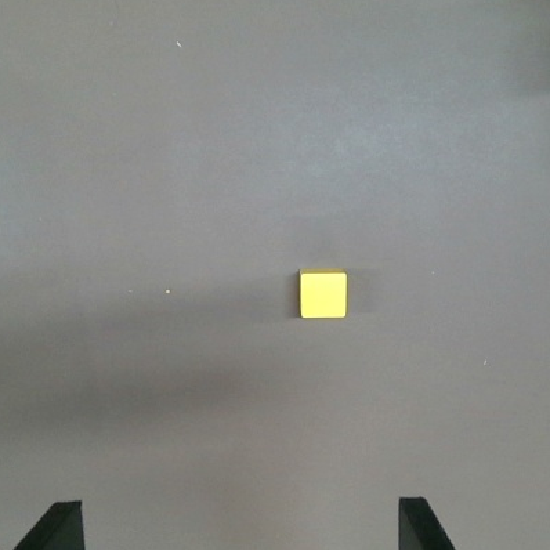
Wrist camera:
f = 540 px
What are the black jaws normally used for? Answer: Gripping and picking up objects
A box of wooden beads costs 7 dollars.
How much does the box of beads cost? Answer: The box of beads costs 7 dollars.
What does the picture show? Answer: A small yellow block sits on a plain grey surface, with two black gripper fingers at the bottom edge.
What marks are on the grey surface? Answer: The grey surface has a few tiny pale specks scattered on it.
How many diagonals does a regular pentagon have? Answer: A regular pentagon has five diagonals.
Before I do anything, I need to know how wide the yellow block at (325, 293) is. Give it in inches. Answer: The yellow block at (325, 293): about 2.1 in.
